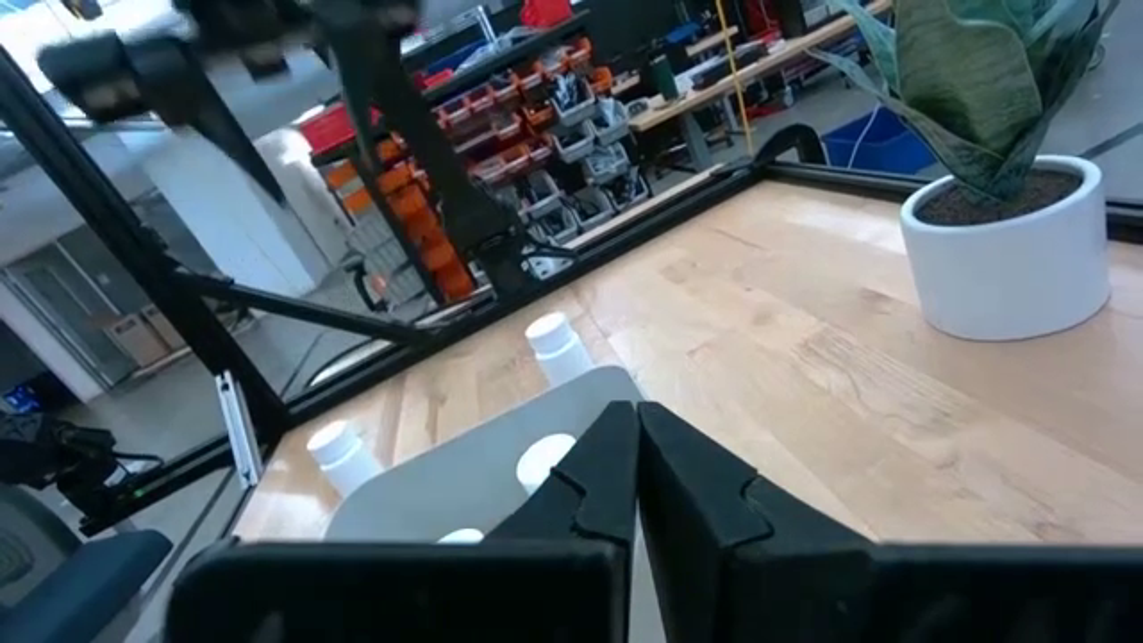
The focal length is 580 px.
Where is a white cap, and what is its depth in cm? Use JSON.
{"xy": [549, 333], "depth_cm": 46.5}
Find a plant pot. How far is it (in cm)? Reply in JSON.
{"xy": [1009, 275], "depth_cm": 30.9}
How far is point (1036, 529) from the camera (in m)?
0.234
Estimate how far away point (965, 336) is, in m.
0.347
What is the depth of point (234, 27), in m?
0.294
